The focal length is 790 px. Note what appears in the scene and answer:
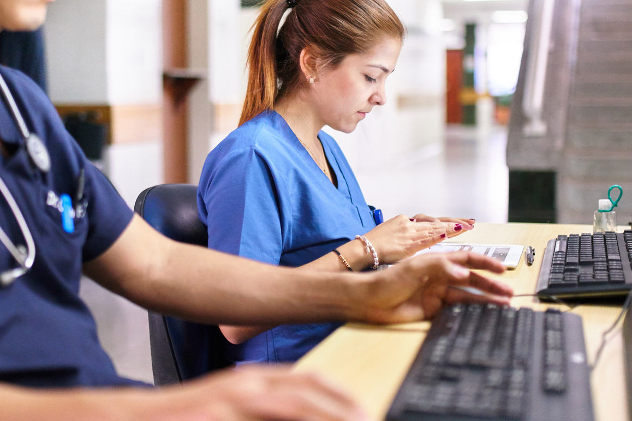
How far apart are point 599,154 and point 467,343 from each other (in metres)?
3.88

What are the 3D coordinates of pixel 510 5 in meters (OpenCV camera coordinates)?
(4.18, -4.42, 16.89)

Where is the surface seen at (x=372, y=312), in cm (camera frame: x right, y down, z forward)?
(8, 14, 105)

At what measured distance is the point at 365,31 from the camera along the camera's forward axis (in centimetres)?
175

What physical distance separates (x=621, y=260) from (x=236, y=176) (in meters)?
0.71

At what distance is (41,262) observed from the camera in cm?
92

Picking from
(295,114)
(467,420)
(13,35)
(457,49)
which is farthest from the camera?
(457,49)

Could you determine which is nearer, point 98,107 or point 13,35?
point 13,35

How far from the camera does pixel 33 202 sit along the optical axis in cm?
93

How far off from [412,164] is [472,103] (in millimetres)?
12510

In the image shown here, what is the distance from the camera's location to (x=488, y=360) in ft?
2.60

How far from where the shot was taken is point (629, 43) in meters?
5.29

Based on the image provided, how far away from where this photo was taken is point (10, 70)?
3.50ft

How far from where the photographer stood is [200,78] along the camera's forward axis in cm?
714

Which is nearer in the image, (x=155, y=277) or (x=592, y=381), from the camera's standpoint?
(x=592, y=381)

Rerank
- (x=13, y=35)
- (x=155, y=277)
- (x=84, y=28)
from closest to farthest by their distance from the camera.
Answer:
(x=155, y=277)
(x=13, y=35)
(x=84, y=28)

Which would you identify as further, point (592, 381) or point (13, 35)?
point (13, 35)

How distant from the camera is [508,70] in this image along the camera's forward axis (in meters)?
23.0

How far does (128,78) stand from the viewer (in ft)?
19.1

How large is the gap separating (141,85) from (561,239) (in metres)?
4.83

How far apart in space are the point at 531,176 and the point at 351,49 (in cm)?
289

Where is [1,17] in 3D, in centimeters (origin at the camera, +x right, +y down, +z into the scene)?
(-36, -22, 88)

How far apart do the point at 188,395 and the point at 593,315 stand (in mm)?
727
